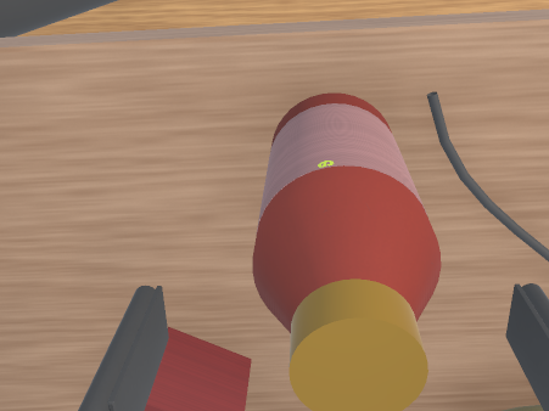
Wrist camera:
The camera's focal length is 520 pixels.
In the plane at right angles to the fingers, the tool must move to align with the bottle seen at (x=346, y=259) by 0.1 in to the right and 0.7 in up.
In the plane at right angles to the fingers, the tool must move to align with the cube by 2.2 in to the left and 4.2 in down.
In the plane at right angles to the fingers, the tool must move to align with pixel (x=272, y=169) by 0.8 in to the left and 0.6 in up.
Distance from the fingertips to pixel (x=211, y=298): 5.5 in.
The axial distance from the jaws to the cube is 2.8 in.
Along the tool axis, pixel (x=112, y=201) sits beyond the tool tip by 4.1 in.
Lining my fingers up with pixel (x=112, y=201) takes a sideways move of 3.8 in to the left.
